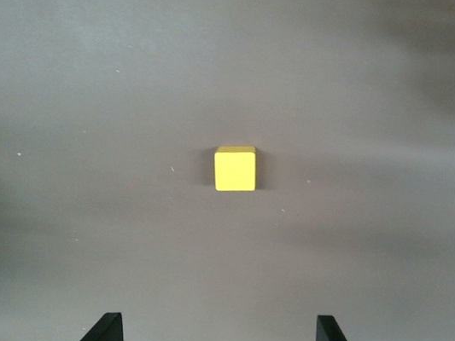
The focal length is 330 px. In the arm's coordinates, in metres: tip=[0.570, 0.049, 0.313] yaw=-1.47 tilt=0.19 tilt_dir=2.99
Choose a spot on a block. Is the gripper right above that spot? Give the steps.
Block: pixel (235, 168)
Where the gripper would land: (243, 187)
Error right in the picture ≈ -0.011 m
Error up in the picture ≈ 0.024 m
Picture right, in the arm's axes = (cos(yaw), sin(yaw)) = (cos(-1.47), sin(-1.47)) = (0.101, -0.995)
Picture up, in the arm's axes = (-sin(yaw), cos(yaw)) = (0.995, 0.101)
Move = error right × picture right + error up × picture up = -0.011 × (0.101, -0.995) + 0.024 × (0.995, 0.101) = (0.023, 0.013) m
Goal = tip + move = (0.570, 0.049) + (0.023, 0.013) = (0.593, 0.062) m
Length of the move = √(0.023² + 0.013²) = 0.026 m
Lined up (within 0.02 m)? 0.026 ≥ 0.02, so no
